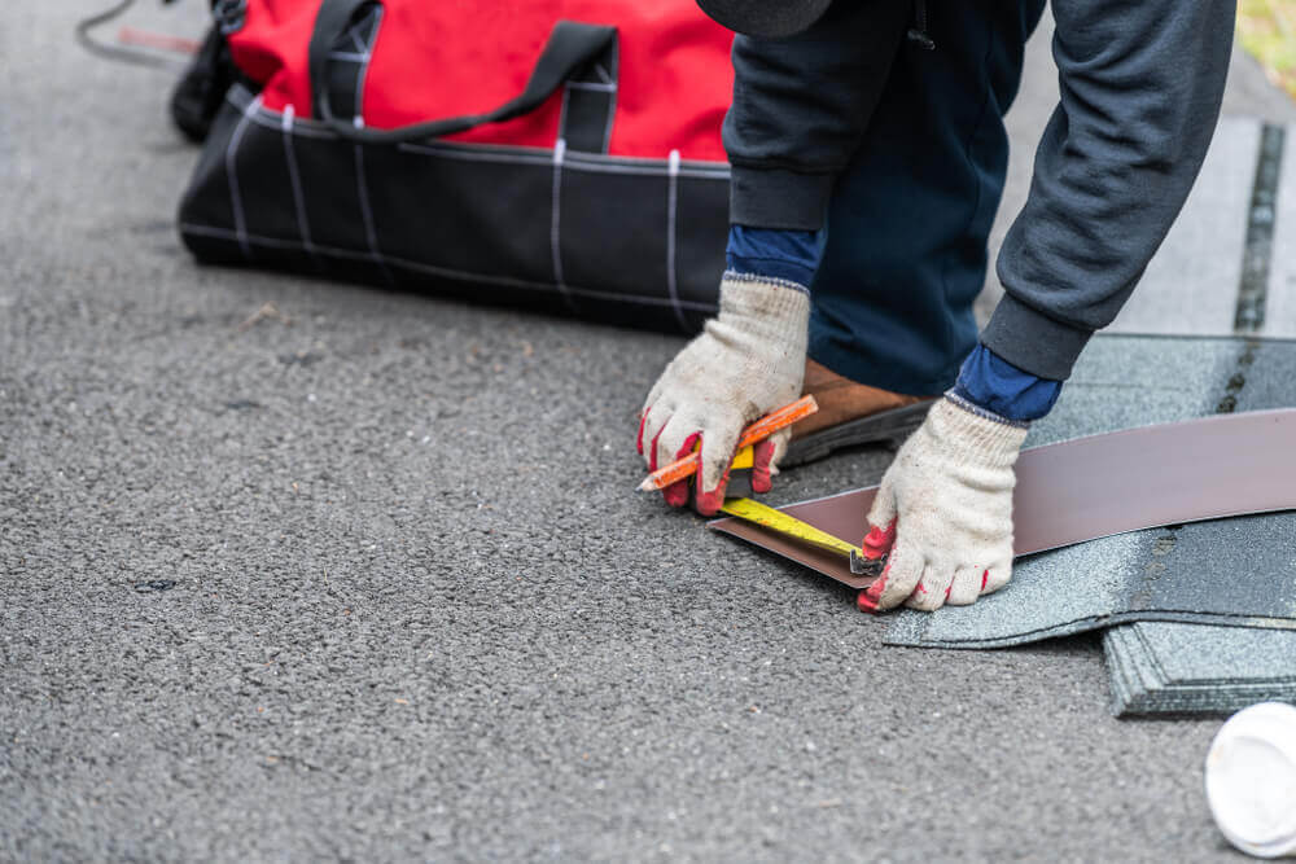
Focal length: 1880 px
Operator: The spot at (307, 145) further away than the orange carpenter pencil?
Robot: yes
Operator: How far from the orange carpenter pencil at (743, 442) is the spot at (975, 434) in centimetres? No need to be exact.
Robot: 22 centimeters
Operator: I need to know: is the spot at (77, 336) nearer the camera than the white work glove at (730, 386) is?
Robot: no
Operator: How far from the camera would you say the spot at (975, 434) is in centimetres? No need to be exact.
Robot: 133 centimeters
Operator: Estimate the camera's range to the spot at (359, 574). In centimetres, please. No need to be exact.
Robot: 139 centimeters
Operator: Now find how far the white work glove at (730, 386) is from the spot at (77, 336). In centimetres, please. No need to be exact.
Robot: 67 centimeters
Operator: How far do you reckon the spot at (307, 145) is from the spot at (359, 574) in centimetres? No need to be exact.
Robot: 57 centimeters
